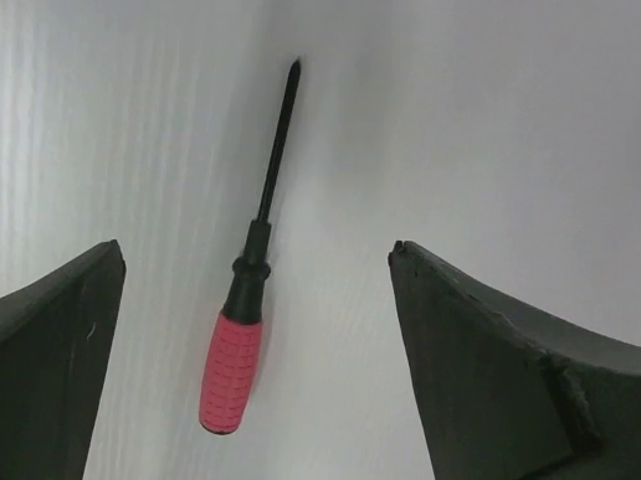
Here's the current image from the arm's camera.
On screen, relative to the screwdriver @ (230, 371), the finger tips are higher.
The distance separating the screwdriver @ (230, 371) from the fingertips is 10 cm.
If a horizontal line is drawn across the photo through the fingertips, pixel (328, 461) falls below it.
